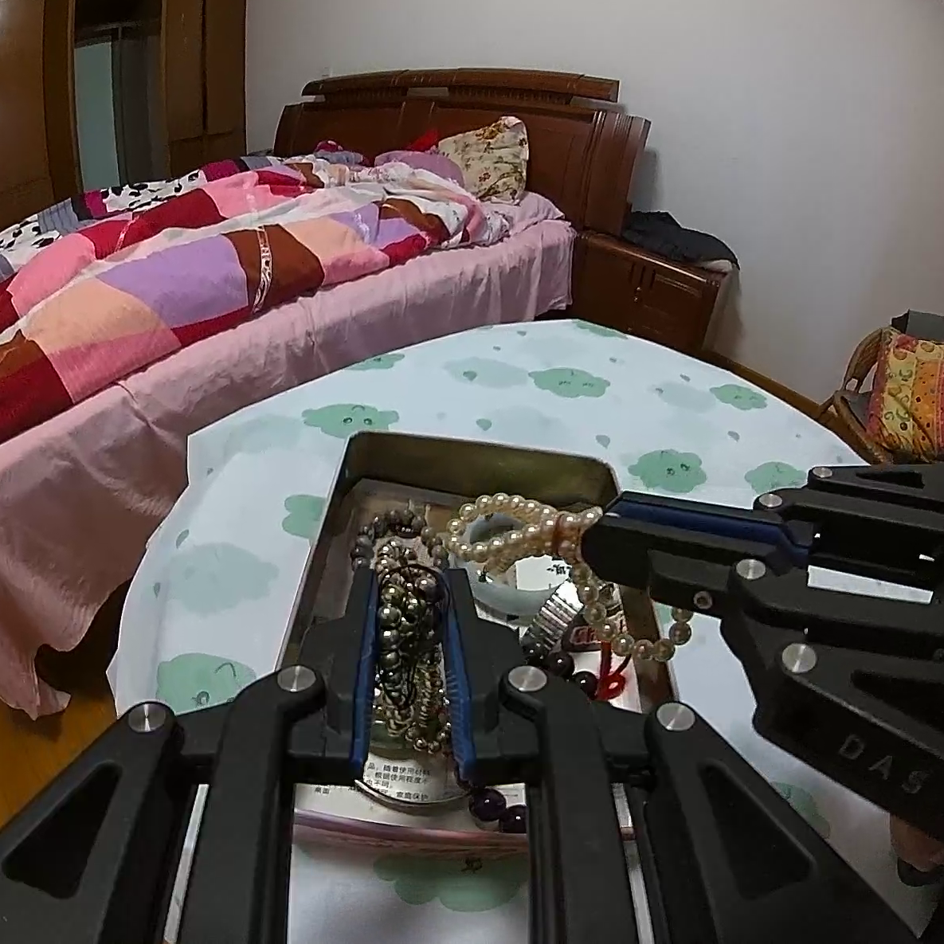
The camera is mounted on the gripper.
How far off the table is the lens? The lens's height over the table is 196 mm.
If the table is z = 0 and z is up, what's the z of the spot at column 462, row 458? The spot at column 462, row 458 is 26 mm above the table.
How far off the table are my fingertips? To bring its tips level with the table, the hand must descend 87 mm.
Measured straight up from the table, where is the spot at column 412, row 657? Relative to the table, the height of the spot at column 412, row 657 is 90 mm.
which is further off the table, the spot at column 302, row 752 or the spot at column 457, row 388 The one that's higher is the spot at column 302, row 752.
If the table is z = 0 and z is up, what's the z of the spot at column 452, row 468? Measured up from the table, the spot at column 452, row 468 is at 18 mm.
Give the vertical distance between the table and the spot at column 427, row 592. Measured up from the table, the spot at column 427, row 592 is at 104 mm.
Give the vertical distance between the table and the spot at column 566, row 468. Relative to the table, the height of the spot at column 566, row 468 is 28 mm.
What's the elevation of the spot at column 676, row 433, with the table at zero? The spot at column 676, row 433 is 0 mm above the table.
